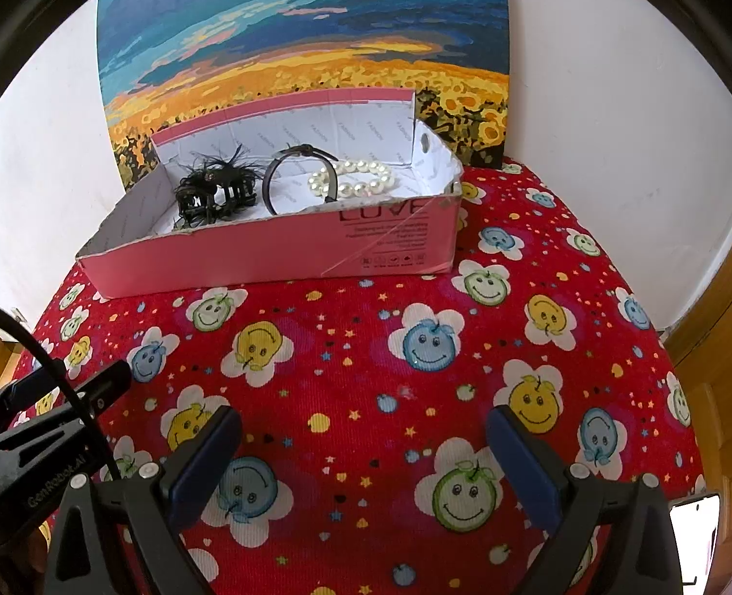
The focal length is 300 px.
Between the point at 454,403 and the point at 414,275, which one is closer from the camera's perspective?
the point at 454,403

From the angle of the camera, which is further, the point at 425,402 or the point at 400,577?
the point at 425,402

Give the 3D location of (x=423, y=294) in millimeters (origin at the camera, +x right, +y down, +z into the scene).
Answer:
(32, -2, 162)

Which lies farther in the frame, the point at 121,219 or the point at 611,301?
the point at 121,219

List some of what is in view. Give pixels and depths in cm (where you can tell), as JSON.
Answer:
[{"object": "pink cardboard box", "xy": [274, 253], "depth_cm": 15.8}, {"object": "dark-strapped watch", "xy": [294, 180], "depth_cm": 27.6}, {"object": "white pearl bracelet", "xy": [357, 178]}, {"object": "sunflower-field painting", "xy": [304, 59]}]

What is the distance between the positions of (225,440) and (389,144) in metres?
0.275

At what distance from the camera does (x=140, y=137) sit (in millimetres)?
254

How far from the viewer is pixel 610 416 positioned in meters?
0.103

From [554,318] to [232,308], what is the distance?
18.8 centimetres

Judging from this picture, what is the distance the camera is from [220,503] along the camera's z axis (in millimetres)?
88

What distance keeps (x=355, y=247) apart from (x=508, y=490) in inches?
5.40

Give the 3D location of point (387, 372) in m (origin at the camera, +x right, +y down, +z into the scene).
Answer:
(0.010, 0.034, 0.133)

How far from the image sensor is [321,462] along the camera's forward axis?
4.07 inches

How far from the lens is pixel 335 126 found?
24.9cm

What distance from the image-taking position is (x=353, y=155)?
0.276 meters

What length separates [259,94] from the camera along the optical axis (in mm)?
250

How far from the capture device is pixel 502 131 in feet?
0.888

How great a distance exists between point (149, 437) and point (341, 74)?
33.5cm
